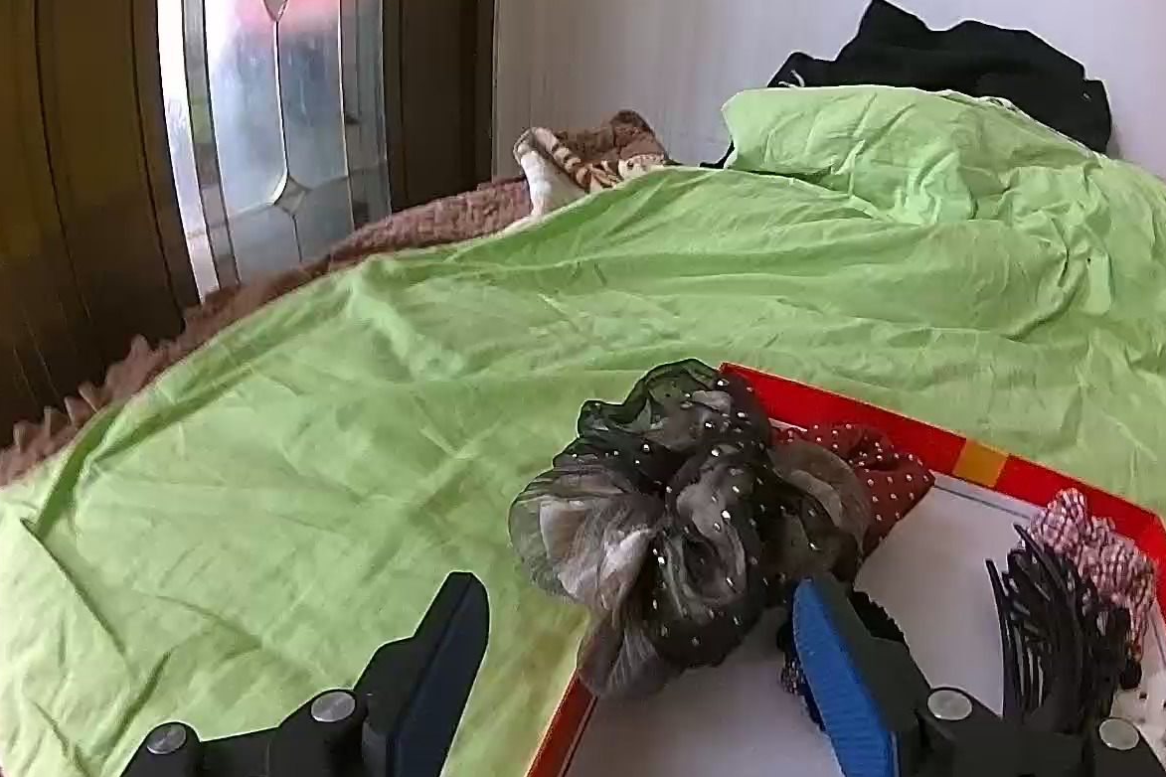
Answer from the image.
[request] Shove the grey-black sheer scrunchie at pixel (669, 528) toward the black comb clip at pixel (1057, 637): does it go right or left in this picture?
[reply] Right
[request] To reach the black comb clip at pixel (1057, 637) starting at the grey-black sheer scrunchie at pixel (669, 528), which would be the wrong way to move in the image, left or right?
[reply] Left
